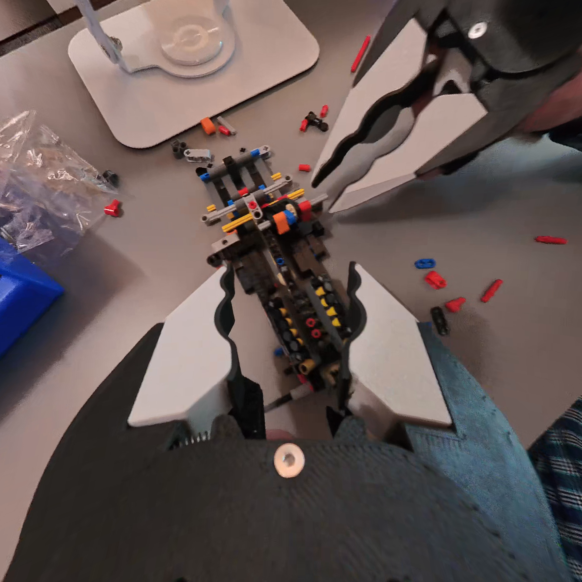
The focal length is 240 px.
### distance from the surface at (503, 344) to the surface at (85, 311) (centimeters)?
Roughly 33.8 centimeters.

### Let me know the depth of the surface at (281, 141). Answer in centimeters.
Depth: 23.5 centimeters.

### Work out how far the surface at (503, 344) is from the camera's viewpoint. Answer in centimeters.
19.4 centimeters.

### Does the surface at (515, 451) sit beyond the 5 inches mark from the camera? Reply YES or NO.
NO

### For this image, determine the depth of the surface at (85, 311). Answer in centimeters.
19.9 centimeters, roughly.

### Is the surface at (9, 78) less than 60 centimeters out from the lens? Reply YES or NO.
YES

